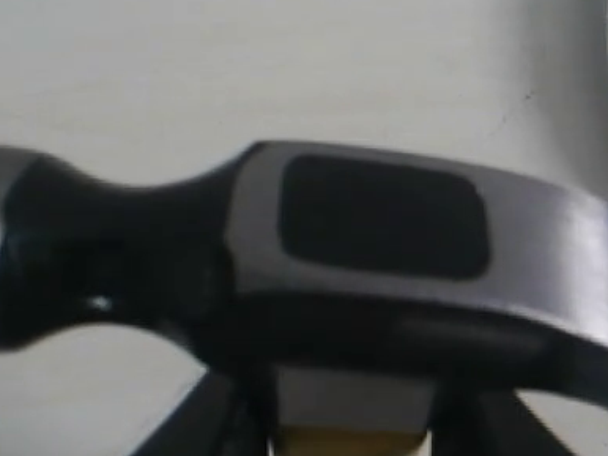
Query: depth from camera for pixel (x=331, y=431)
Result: 9.6 centimetres
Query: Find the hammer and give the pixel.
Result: (x=383, y=221)
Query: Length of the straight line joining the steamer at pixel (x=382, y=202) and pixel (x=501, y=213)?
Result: I can't see the steamer here.
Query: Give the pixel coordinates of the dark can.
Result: I can't answer that: there isn't a dark can in the photo.
